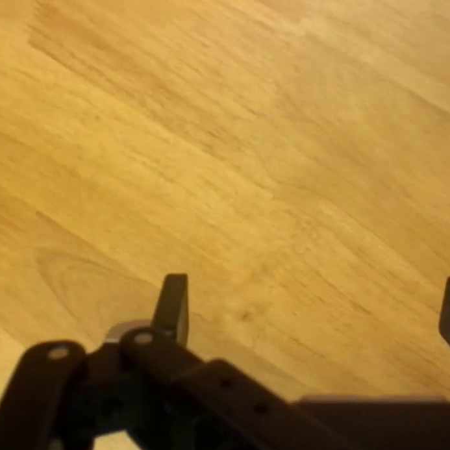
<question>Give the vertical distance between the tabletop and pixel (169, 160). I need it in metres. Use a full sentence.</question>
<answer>Measured up from the tabletop, pixel (169, 160) is at 0.000m.</answer>
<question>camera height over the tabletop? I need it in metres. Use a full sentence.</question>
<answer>The lens's height over the tabletop is 0.245m.</answer>
